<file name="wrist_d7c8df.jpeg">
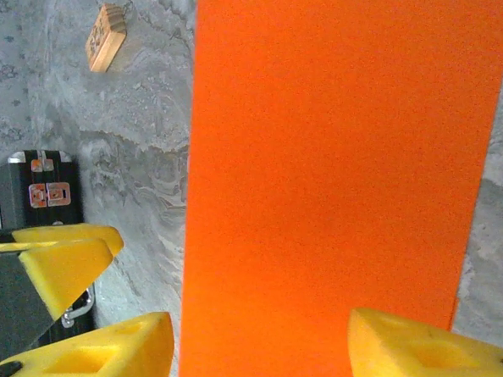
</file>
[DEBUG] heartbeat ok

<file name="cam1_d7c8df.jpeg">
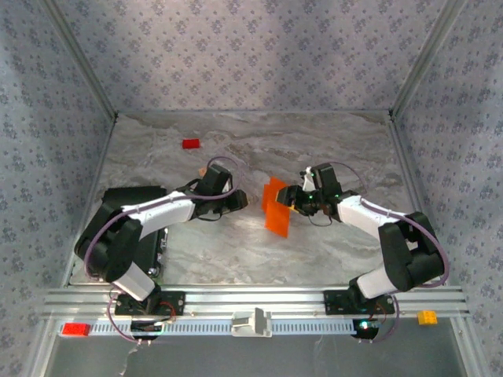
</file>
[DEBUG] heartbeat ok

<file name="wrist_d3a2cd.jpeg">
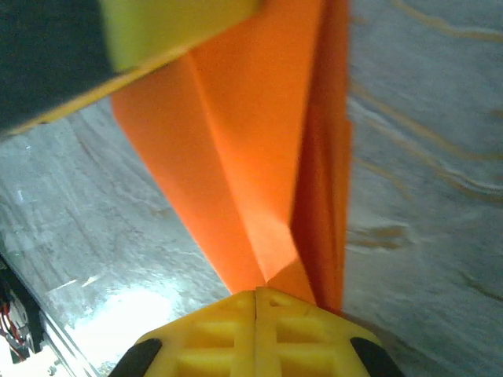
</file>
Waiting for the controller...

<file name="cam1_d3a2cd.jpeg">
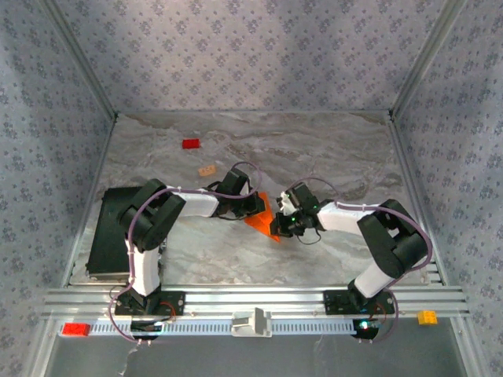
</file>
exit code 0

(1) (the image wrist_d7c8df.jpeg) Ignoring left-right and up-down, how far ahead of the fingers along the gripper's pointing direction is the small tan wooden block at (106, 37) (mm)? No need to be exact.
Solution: 248 mm
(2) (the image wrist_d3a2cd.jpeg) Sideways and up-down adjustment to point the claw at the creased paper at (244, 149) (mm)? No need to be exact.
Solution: 3 mm to the left and 45 mm up
